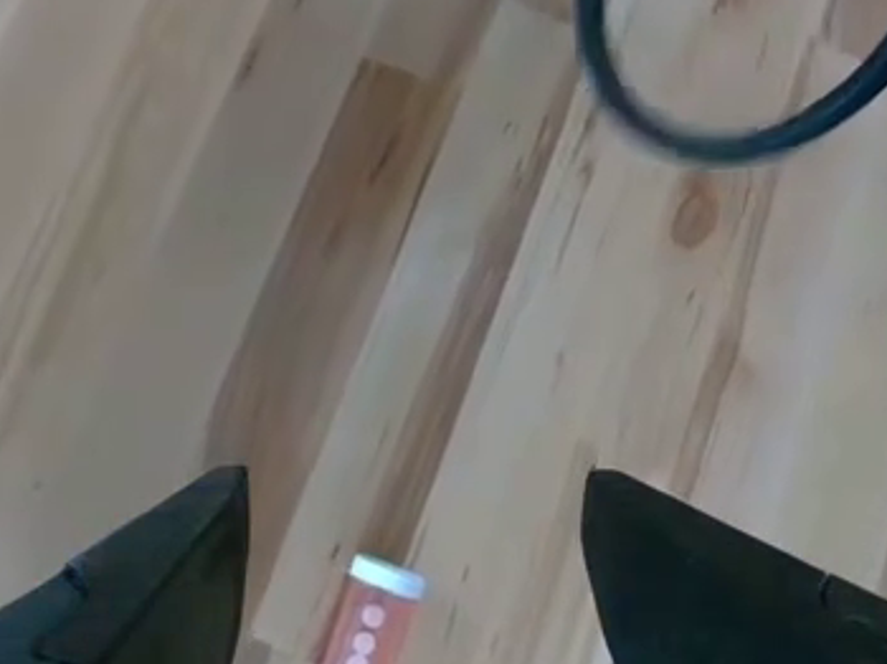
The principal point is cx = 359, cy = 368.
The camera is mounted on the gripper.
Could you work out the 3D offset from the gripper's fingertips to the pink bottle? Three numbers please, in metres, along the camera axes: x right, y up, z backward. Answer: -0.001, -0.062, -0.192
